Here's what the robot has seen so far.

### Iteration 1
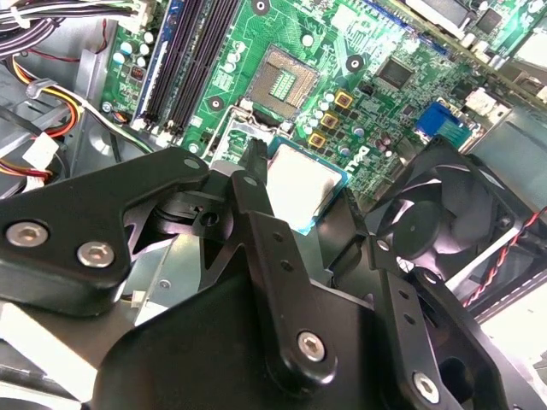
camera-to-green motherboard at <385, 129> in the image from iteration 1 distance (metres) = 0.266
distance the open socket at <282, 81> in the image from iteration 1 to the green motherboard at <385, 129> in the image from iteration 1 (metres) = 0.089

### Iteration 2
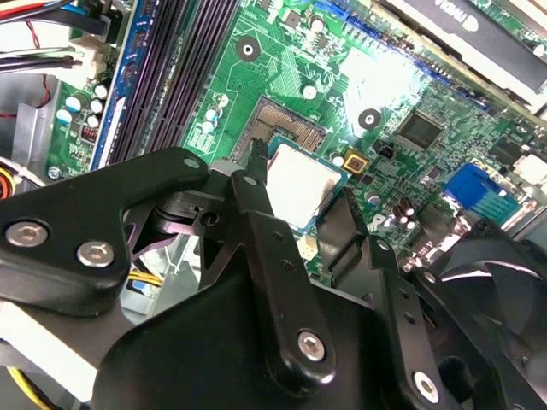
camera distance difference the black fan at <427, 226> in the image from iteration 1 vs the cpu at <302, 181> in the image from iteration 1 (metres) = 0.040
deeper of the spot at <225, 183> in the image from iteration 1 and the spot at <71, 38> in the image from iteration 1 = spot at <71, 38> in the image from iteration 1
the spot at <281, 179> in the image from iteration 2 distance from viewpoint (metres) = 0.146
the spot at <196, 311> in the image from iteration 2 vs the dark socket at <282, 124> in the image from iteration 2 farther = dark socket at <282, 124> in the image from iteration 2
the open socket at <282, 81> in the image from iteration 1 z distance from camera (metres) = 0.246
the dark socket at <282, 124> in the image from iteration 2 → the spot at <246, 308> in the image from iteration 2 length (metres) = 0.135
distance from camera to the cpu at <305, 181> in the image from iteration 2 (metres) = 0.148
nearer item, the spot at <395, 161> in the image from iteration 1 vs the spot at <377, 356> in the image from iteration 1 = spot at <377, 356> in the image from iteration 1
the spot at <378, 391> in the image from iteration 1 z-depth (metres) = 0.070
